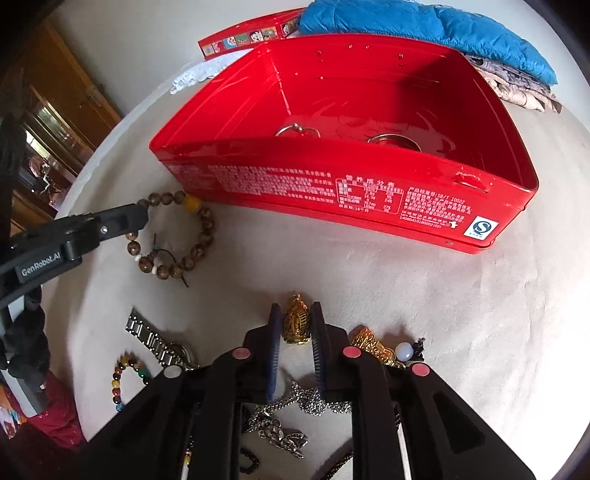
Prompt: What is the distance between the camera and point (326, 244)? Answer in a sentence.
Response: The depth of point (326, 244) is 14.2cm.

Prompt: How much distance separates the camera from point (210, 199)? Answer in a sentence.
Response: The depth at point (210, 199) is 17.5cm.

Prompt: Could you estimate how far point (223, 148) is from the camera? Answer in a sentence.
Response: In this image, the depth of point (223, 148) is roughly 11.1cm.

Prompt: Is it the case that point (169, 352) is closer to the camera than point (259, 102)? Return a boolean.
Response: True

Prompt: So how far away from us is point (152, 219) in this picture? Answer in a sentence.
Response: The distance from the camera to point (152, 219) comes out to 19.6cm.

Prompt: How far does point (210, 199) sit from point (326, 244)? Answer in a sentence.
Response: The distance separating point (326, 244) and point (210, 199) is roughly 10.3cm.

